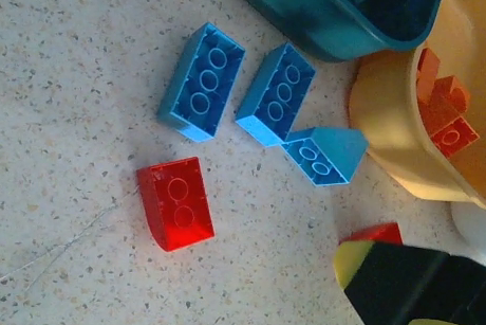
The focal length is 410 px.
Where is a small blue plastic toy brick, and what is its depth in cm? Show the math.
Location: (200, 87)
Opposite edges: (181, 133), (224, 34)
Span in the image = √((224 − 181)² + (133 − 34)²) = 108 px
Physical span ≈ 6.7 cm
Depth = focal length × physical span / span in the image = 410 × 6.7 / 108 = 25.4 cm
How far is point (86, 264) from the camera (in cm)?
22.4
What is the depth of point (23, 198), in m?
0.210
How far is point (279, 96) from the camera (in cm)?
27.2
